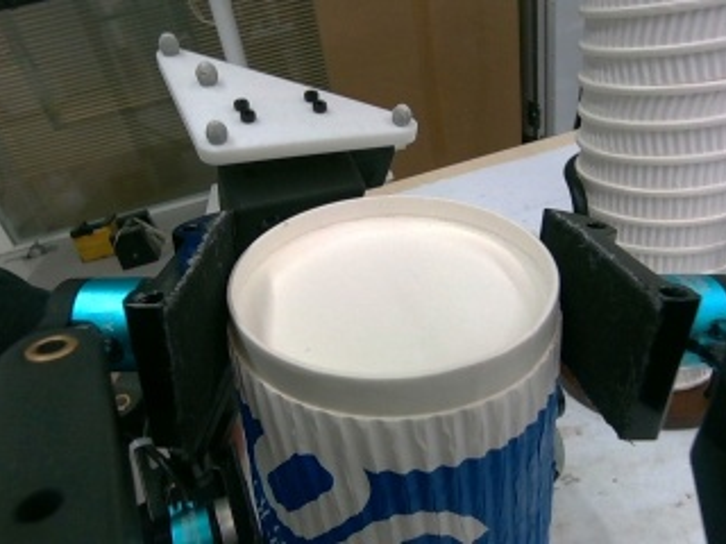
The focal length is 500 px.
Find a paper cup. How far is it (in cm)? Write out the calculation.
Pixel: (393, 332)
Endpoints: (237, 369), (556, 369)
Span in the image = 556 - 237 = 319 px
Real span ≈ 5.5 cm
Depth = focal length * real span / span in the image = 500 * 5.5 / 319 = 8.6 cm
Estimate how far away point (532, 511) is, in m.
0.089
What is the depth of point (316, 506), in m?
0.084
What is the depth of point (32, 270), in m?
2.198
